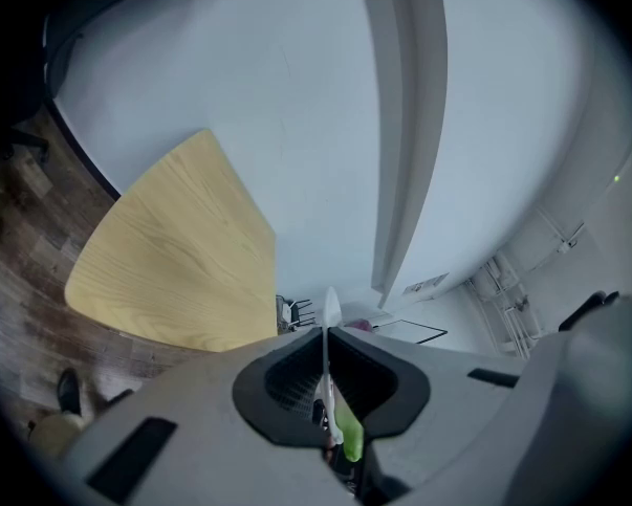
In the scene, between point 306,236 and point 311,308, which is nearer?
point 306,236

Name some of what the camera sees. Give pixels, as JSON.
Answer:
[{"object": "plate", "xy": [330, 321]}, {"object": "table", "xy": [174, 256]}, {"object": "green stem", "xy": [349, 434]}]

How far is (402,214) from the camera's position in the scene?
2.960ft

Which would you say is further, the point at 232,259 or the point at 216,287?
the point at 232,259

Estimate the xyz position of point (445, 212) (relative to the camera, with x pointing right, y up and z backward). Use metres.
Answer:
(0.709, 0.225, -0.696)

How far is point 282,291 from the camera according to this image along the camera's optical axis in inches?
65.39

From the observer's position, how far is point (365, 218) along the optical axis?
3.000ft

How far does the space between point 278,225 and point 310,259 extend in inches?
16.81

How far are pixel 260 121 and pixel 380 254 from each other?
48.96 inches

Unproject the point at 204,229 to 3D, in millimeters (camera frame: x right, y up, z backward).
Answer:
(-280, 57, -352)

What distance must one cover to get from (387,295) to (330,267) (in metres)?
1.094

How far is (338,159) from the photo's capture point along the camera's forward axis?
59.5cm

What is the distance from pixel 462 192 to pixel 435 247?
529 millimetres

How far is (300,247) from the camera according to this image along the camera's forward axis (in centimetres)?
106.4

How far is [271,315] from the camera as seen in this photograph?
1.951ft

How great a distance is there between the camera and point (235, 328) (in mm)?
372

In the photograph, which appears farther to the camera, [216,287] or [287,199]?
[287,199]

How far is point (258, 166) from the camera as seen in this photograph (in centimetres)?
56.9
